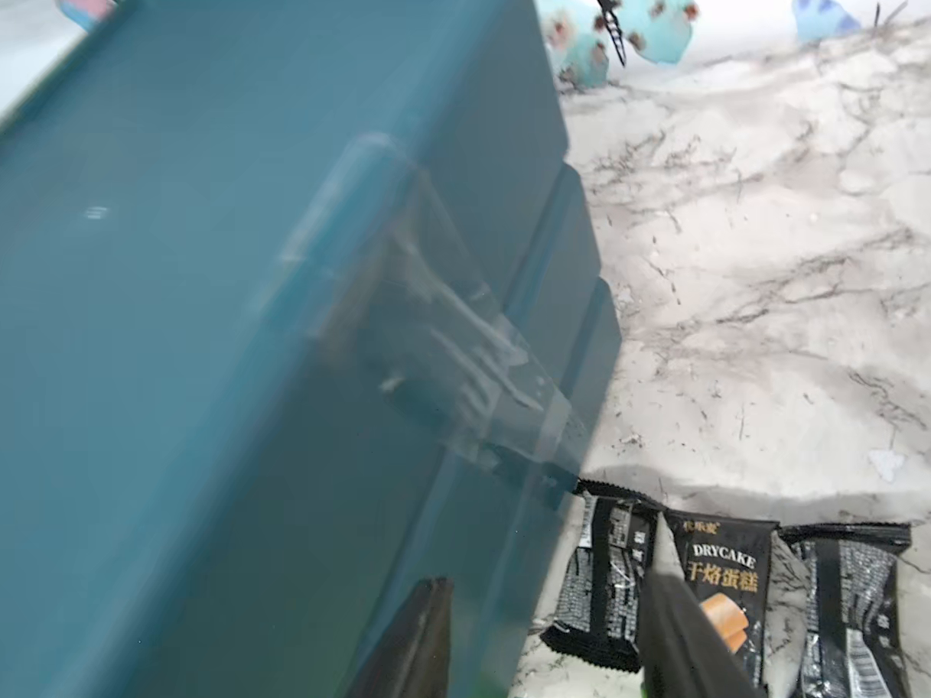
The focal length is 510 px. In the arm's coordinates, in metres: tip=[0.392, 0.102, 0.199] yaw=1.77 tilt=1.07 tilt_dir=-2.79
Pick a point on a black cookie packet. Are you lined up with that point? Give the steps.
Black cookie packet: at (592, 630)
Spot straight below the gripper: (639, 657)
Error right in the picture ≈ -0.019 m
Error up in the picture ≈ 0.010 m
Picture right, in the arm's axes = (cos(yaw), sin(yaw)) = (cos(1.77), sin(1.77)) = (-0.198, 0.980)
Picture up, in the arm's axes = (-sin(yaw), cos(yaw)) = (-0.980, -0.198)
Move = error right × picture right + error up × picture up = -0.019 × (-0.198, 0.980) + 0.010 × (-0.980, -0.198) = (-0.006, -0.021) m
Goal = tip + move = (0.392, 0.102) + (-0.006, -0.021) = (0.386, 0.081) m
Distance to move = √((-0.006)² + (-0.021)²) = 0.022 m
Lined up (within 0.02 m)? 0.022 ≥ 0.02, so no
